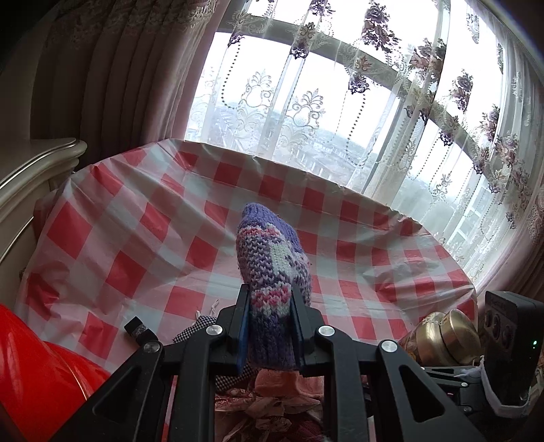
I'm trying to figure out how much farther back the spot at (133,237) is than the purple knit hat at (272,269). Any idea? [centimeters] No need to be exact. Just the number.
16
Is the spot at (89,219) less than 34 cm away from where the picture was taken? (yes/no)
yes
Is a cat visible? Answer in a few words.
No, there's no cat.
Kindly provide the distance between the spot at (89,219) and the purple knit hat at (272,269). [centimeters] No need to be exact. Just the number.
27
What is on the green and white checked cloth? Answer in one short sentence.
The checked cloth is red and white, not green and white, and a knitted item is held above it.
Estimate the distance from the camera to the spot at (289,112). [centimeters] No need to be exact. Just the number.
50
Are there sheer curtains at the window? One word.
Yes
